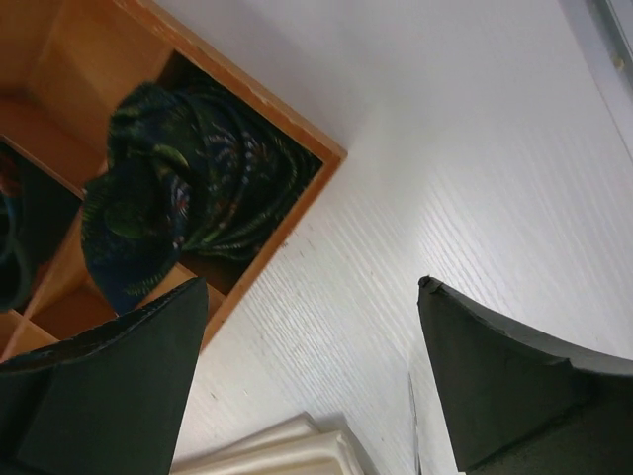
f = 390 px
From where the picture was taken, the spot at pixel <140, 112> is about 16 cm away.
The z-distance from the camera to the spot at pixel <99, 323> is 24 cm.
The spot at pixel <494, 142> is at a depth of 20 cm.
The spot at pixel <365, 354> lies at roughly 25 cm from the camera.
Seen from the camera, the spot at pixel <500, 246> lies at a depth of 22 cm.
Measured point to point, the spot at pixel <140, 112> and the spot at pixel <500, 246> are 20 cm apart.
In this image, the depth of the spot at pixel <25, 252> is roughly 19 cm.
